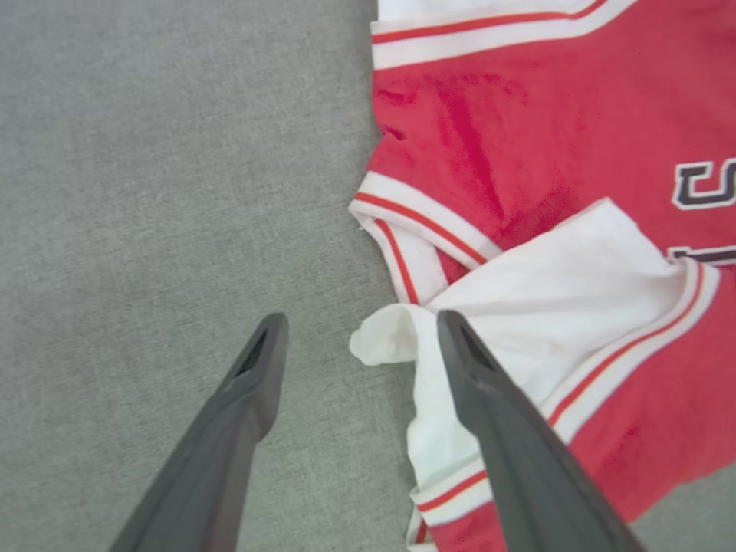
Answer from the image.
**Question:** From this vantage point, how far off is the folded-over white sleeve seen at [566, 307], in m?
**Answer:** 0.172 metres

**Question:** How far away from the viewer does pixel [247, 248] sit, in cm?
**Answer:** 19.1 centimetres

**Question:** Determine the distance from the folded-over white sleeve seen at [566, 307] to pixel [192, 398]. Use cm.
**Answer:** 18.2 centimetres

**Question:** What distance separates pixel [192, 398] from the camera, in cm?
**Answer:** 18.3 centimetres

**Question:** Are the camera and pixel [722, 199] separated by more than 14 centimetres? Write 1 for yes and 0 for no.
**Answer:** 1

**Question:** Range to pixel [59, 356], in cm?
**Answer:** 18.6 centimetres

